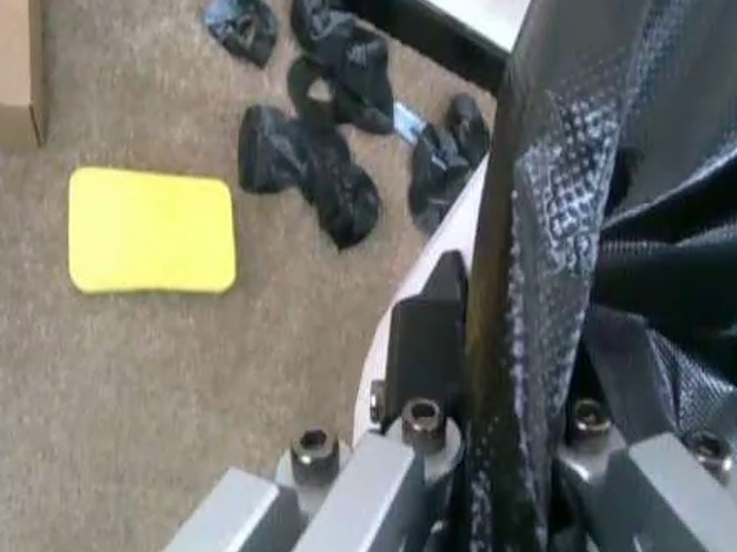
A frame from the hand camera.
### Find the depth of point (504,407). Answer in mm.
87 mm

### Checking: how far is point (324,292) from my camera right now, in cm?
50.1 cm

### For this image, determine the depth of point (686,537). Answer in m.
0.065 m

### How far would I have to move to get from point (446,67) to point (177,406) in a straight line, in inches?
15.1 in

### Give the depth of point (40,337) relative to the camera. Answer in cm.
40.5 cm

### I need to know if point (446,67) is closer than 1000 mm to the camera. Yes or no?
yes

